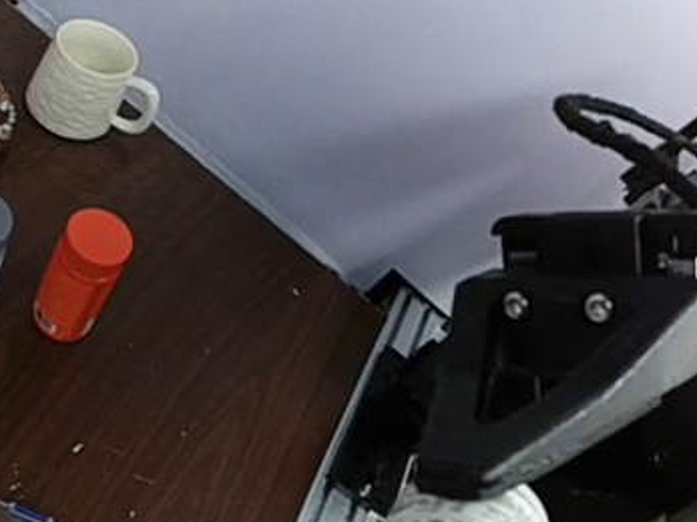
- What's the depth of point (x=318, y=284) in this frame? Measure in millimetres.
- 751 millimetres, roughly.
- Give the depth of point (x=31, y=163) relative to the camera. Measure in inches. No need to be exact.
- Estimated at 24 inches.
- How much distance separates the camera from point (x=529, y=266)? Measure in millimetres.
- Estimated at 183 millimetres.
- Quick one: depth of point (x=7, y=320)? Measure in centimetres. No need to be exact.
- That's 50 centimetres.
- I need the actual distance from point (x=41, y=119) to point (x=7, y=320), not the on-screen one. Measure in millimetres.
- It's about 234 millimetres.
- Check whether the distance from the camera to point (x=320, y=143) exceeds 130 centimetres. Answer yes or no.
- no
